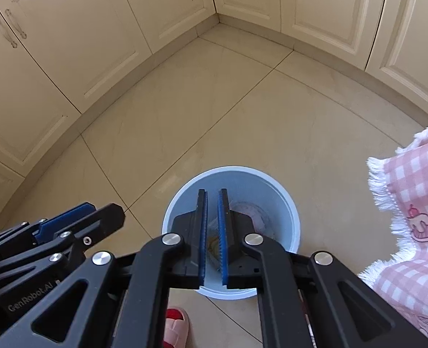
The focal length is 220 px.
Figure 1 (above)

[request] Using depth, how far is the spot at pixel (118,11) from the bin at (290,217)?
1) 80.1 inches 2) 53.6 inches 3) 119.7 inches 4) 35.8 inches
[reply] 4)
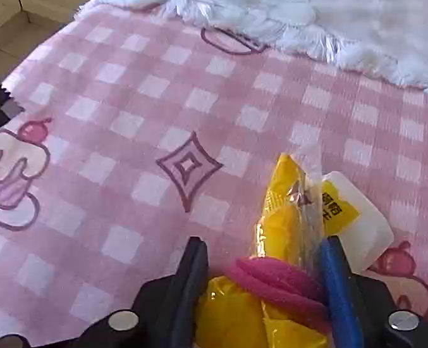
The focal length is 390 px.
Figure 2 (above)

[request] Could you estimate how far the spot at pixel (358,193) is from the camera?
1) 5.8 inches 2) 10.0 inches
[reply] 1)
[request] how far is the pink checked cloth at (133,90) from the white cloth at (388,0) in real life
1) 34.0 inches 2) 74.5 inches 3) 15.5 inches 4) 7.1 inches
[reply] 4)
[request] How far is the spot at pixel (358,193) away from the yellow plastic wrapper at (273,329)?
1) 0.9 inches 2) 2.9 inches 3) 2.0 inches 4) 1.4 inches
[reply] 2)
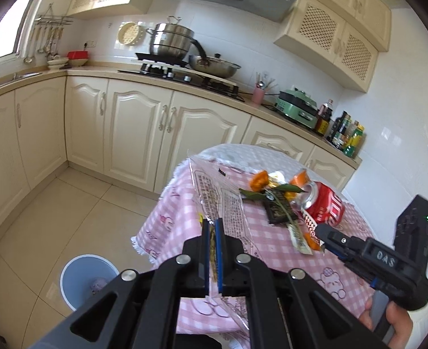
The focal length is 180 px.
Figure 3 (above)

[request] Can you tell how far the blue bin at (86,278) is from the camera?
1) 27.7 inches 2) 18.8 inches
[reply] 2)
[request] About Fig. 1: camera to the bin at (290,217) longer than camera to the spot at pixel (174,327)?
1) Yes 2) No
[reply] 2)
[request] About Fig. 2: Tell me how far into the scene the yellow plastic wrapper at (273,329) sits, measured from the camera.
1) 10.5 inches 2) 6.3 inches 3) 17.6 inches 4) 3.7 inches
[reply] 4)
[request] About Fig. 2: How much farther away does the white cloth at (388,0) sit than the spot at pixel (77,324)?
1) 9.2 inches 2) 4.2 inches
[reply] 2)
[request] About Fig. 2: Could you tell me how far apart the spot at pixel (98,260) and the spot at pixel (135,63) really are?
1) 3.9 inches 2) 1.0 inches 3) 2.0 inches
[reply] 1)
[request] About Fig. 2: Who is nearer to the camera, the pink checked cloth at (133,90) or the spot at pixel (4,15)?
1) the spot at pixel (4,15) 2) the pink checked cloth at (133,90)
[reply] 2)
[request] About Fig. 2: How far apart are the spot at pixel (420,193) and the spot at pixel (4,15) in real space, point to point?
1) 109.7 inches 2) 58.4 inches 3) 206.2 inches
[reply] 2)
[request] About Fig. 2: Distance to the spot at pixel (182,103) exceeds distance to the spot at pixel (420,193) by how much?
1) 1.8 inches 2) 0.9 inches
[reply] 2)
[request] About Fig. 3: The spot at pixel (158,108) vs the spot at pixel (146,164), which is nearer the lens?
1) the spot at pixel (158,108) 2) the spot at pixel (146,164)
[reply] 1)
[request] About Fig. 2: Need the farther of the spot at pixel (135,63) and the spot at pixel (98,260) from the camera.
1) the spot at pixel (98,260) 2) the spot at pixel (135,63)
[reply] 2)
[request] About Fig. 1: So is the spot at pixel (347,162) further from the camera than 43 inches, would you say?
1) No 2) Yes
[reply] 1)
